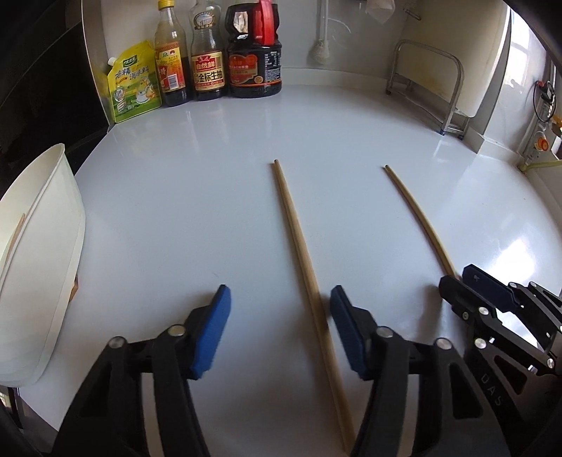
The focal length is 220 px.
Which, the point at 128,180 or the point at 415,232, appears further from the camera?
the point at 128,180

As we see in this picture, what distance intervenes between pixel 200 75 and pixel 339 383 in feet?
1.497

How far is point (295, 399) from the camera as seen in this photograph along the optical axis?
0.090m

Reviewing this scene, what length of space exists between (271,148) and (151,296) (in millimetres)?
185

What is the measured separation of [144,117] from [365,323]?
48.1 cm

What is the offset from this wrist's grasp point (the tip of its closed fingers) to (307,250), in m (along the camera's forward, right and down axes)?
(0.013, 0.018, -0.025)

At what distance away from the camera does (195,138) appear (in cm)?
24.2

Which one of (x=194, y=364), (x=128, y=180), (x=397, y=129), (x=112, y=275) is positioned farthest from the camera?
(x=397, y=129)

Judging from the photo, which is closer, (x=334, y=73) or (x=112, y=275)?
(x=112, y=275)

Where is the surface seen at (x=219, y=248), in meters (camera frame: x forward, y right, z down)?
(0.147, -0.043, 0.009)

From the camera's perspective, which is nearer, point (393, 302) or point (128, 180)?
point (393, 302)

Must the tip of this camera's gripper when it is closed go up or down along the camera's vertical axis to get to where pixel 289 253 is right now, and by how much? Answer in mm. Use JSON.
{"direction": "up", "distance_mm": 23}

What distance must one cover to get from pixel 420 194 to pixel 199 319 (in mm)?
221

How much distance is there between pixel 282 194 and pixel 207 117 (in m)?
0.216

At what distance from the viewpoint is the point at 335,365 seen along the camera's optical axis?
0.098 meters

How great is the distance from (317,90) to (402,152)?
24.8cm

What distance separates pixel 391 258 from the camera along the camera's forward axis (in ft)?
0.467

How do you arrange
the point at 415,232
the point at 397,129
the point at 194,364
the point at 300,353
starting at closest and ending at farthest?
the point at 194,364
the point at 300,353
the point at 415,232
the point at 397,129

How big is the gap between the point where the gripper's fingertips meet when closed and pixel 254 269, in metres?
0.022

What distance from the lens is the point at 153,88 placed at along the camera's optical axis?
31.2cm

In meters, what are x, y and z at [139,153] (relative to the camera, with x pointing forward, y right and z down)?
(0.232, -0.193, -0.113)

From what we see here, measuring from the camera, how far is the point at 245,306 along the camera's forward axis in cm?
12.3

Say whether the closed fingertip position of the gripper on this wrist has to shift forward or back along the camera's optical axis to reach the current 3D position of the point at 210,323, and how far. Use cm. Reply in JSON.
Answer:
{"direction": "back", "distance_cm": 4.9}

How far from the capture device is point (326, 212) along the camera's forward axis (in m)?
0.167

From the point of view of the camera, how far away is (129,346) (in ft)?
0.206

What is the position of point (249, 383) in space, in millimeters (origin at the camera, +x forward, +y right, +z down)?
(96, -17, 80)

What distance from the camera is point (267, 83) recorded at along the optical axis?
12.22 inches
